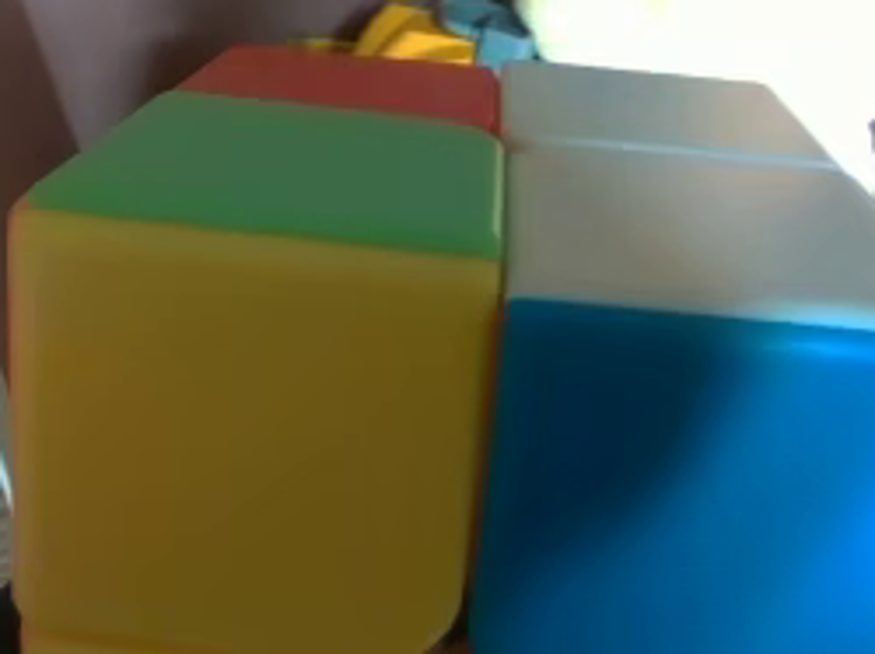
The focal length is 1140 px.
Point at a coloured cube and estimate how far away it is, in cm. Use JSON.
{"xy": [257, 271], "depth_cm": 5.7}
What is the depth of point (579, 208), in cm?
7.0
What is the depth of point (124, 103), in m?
0.247
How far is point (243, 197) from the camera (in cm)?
6.2
